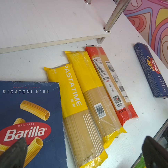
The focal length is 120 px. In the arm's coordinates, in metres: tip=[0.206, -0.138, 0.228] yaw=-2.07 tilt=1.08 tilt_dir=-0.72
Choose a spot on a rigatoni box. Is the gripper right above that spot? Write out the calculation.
Rigatoni box: at (24, 110)
Spot straight below the gripper: (50, 153)
Gap right in the image ≈ -0.061 m
Gap up in the image ≈ 0.067 m
Image right, in the arm's axes = (cos(yaw), sin(yaw)) = (cos(-2.07), sin(-2.07)) = (-0.479, -0.878)
Image up, in the arm's axes = (-sin(yaw), cos(yaw)) = (0.878, -0.479)
Move = gap right * image right + gap up * image up = -0.061 * (-0.479, -0.878) + 0.067 * (0.878, -0.479) = (0.088, 0.021) m
Target = tip + move = (0.206, -0.138) + (0.088, 0.021) = (0.294, -0.117) m
Distance to move = sqrt(0.088^2 + 0.021^2) = 0.090 m
Lined up (within 0.02 m)? 0.090 >= 0.02, so no
